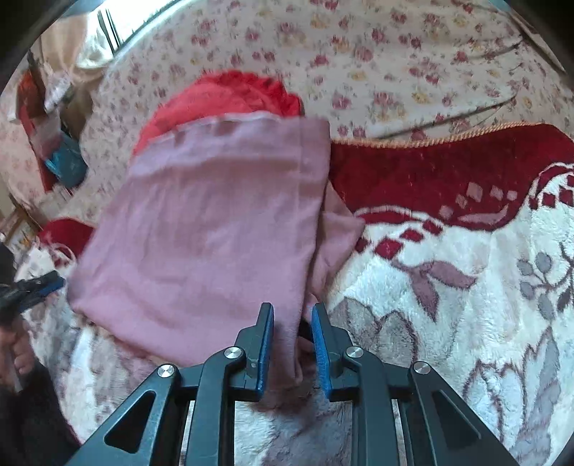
Roughly how far is the spot at pixel column 404, row 235 from the spot at pixel column 461, row 265 in the actual scene?
=> 67 mm.
Depth reading at the spot at pixel column 325, row 250?
=> 195 mm.
From the camera, how far is the spot at pixel column 145, row 194?
=> 240 mm.
Which is farther out, the spot at pixel column 404, row 235 or the spot at pixel column 186, row 110?
=> The spot at pixel column 186, row 110.
Give the depth of the spot at pixel column 461, row 265 relative to the camera.
=> 161 mm.
